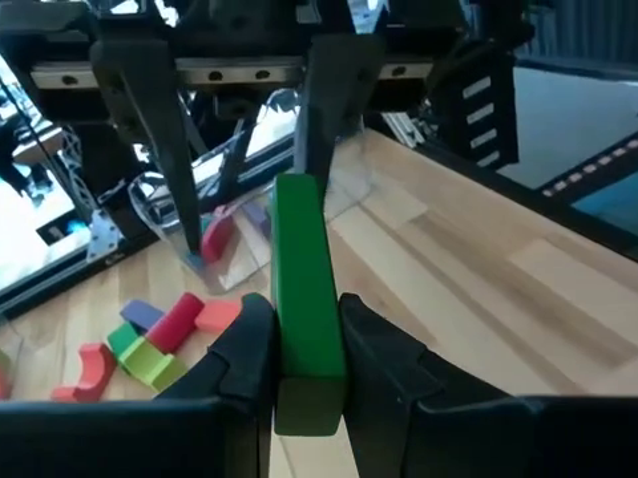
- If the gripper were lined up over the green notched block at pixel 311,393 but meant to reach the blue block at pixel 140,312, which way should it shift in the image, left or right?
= left
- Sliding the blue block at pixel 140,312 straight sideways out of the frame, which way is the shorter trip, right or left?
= left
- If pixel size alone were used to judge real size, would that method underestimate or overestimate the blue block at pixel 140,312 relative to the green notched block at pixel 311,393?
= underestimate
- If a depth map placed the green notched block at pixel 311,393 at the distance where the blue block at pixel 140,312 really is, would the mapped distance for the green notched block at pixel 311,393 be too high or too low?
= too high
